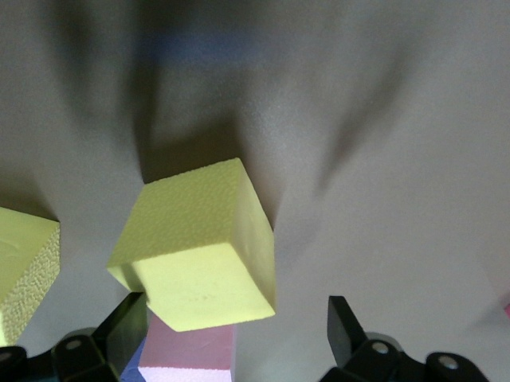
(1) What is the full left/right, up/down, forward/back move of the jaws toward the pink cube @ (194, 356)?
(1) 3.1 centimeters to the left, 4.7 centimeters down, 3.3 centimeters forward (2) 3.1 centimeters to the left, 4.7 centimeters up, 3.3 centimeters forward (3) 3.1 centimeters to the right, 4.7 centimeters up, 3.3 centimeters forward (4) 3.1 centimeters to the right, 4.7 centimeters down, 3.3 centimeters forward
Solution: 1
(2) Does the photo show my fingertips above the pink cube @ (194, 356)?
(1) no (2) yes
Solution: 2
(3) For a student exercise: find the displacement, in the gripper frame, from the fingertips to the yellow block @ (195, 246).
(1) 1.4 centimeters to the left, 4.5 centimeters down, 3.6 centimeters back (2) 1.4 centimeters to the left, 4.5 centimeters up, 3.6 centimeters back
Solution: 2
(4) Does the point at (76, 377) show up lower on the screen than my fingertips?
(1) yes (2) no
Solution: 1
